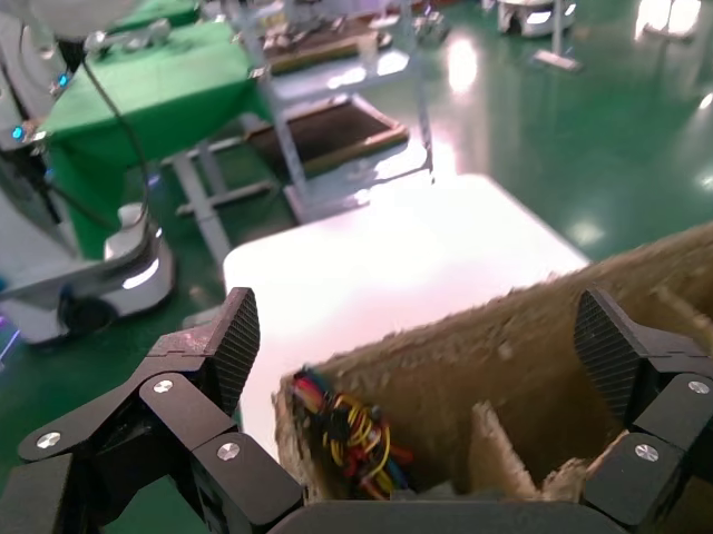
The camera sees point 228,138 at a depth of 3.4 metres.
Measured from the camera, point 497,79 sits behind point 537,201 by 1.3 metres.
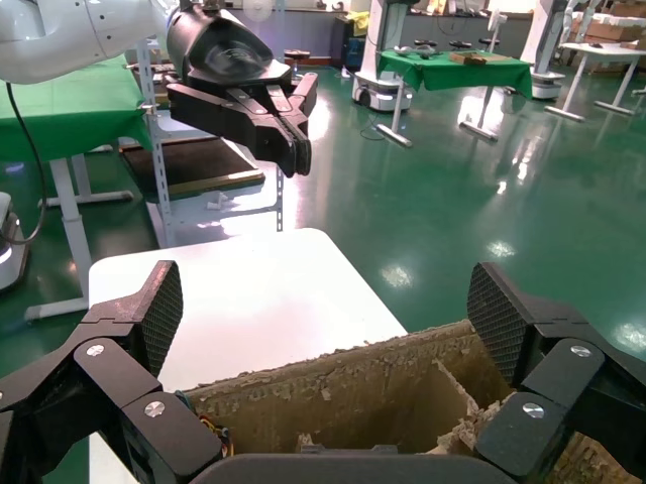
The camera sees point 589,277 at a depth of 2.4 metres.
